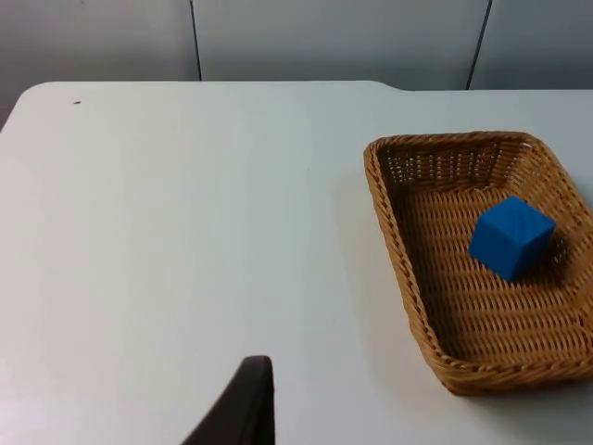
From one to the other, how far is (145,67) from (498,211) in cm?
58.5

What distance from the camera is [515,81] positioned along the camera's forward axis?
2.857ft

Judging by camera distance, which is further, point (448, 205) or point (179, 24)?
point (179, 24)

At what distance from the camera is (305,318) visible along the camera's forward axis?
20.83 inches

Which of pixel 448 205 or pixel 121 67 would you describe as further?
pixel 121 67

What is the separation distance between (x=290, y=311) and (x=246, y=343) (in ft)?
0.176

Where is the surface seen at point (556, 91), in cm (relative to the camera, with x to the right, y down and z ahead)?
(36.4, -20.1, 81.5)

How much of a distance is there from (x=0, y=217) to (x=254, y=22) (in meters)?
0.431

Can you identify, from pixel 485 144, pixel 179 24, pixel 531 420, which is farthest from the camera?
pixel 179 24

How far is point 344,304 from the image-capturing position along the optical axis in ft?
1.774

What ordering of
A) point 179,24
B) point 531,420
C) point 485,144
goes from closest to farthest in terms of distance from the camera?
point 531,420 < point 485,144 < point 179,24

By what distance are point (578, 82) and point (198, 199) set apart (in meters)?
0.619

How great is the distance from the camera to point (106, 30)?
0.826m

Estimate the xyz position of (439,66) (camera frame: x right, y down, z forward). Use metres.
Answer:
(0.209, -0.249, 0.855)

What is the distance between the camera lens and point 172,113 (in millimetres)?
768

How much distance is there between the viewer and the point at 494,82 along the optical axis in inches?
34.31

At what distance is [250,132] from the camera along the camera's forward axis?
2.427ft

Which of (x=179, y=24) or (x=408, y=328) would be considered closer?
(x=408, y=328)

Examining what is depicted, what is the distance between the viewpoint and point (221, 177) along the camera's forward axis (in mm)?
673

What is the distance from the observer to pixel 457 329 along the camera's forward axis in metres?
0.509

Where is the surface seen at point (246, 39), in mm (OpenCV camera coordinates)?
(-79, -283, 836)

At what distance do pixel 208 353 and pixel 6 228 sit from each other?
27.8 centimetres

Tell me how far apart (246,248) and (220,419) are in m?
0.508
